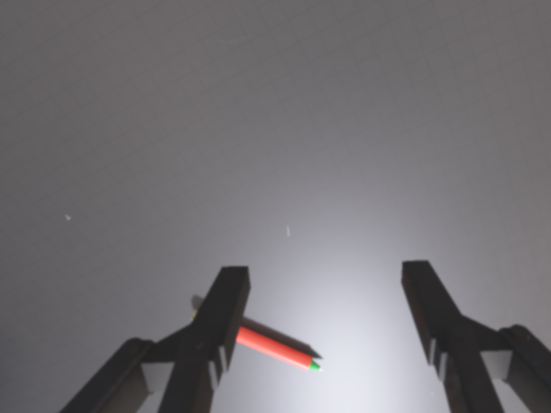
For the pen at (276,349), what's the left/right correction for the gripper? A rough figure will do. Answer in a sentence.
The TCP must translate sideways to align with the pen at (276,349), by 35 millimeters to the left.
Using the camera on my hand, how far up or down is the pen at (276,349) from where I point? A rough figure will do. Answer in a sentence.
For the arm to point straight at the pen at (276,349), its up/down shift in the gripper's own frame is 134 millimeters down.
Project the fingertip-to-pen at (276,349) vector onto the approach axis: how long is it? A rough figure will do. Answer in a sentence.
Looking down the gripper's axis, the fingertips are behind the pen at (276,349) by 104 millimeters.
